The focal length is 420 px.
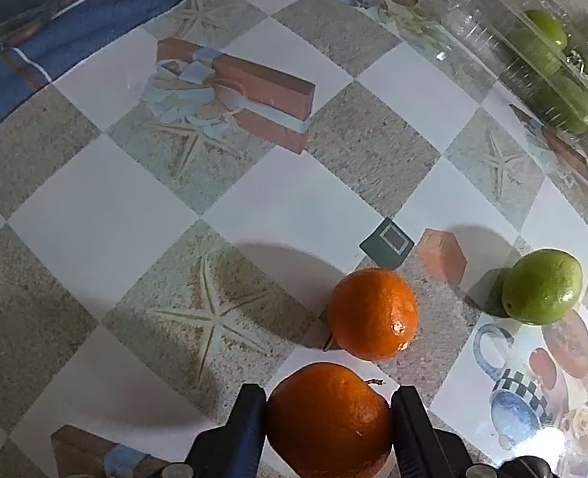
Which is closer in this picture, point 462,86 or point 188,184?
point 188,184

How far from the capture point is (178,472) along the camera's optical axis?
7.6 cm

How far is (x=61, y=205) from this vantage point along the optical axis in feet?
0.539

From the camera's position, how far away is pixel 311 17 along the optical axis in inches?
9.60

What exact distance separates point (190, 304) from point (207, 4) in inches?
7.34

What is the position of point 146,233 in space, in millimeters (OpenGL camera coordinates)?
(-63, 3, -170)

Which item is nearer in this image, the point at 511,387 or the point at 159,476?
the point at 159,476

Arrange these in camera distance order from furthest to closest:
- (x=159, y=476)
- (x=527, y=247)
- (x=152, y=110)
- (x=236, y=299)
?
1. (x=527, y=247)
2. (x=152, y=110)
3. (x=236, y=299)
4. (x=159, y=476)

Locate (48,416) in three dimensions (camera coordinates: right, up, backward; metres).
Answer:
(-0.097, -0.065, -0.131)

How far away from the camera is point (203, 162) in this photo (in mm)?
190

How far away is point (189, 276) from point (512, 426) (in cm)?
17.7

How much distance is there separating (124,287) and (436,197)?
0.538 feet

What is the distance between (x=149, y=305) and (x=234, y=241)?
4.6 centimetres

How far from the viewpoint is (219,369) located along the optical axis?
15.7 centimetres

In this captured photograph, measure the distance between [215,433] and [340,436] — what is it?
0.033 meters

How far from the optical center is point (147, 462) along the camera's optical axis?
0.442 ft

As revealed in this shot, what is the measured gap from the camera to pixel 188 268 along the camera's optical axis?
169 millimetres

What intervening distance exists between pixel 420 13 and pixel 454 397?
28.4cm

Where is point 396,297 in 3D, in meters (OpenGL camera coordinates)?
(0.038, -0.022, -0.152)

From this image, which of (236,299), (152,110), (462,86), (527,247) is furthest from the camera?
(462,86)

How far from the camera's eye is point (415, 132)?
23.0 centimetres

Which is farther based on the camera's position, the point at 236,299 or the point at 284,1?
the point at 284,1

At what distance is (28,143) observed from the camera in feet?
0.557
